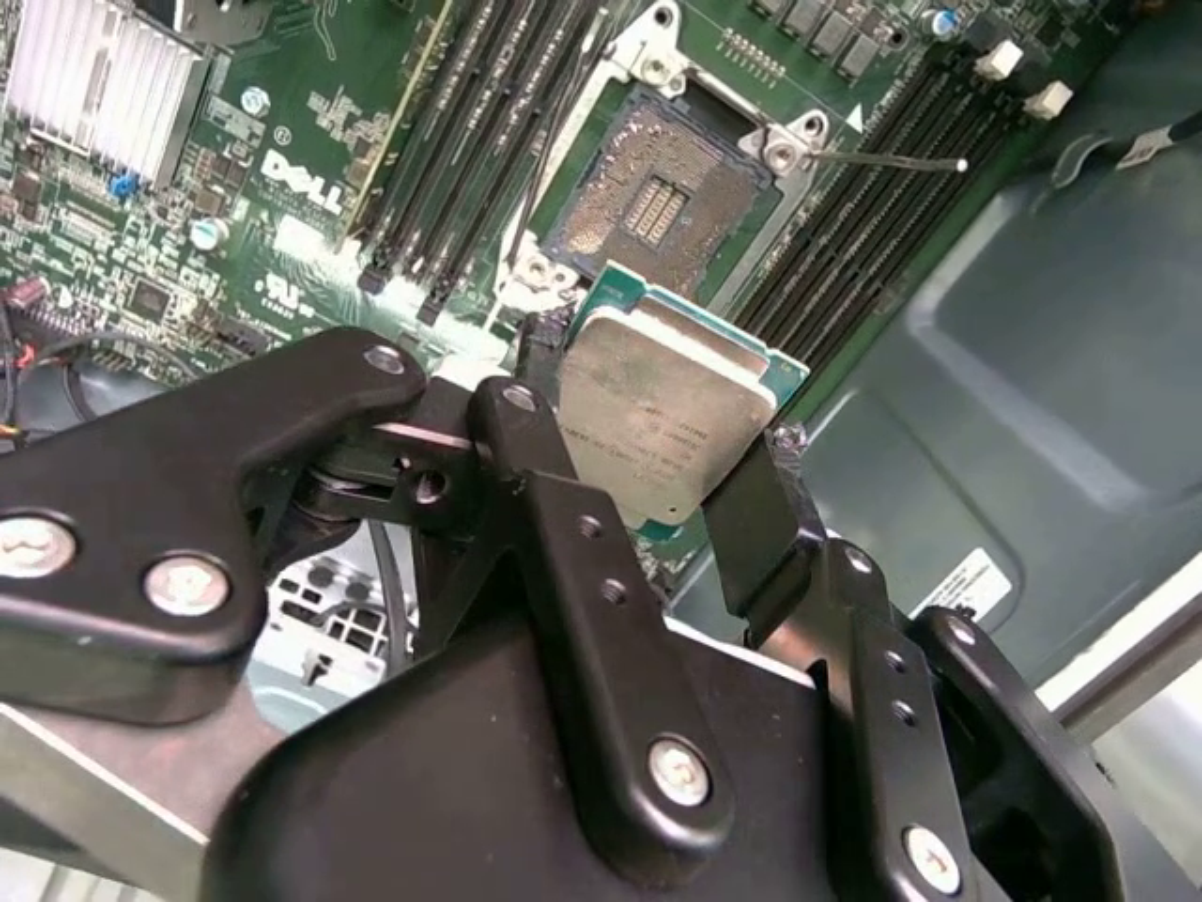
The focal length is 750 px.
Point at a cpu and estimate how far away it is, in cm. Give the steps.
Location: (658, 423)
Edges: (562, 359), (739, 458)
Size in the image = sqrt((739 - 562)^2 + (458 - 359)^2) = 203 px
True size: about 4.0 cm
Distance = focal length * true size / size in the image = 750 * 4.0 / 203 = 14.8 cm
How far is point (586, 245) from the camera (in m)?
0.241
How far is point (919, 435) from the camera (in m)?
0.220
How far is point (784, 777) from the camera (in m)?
0.077
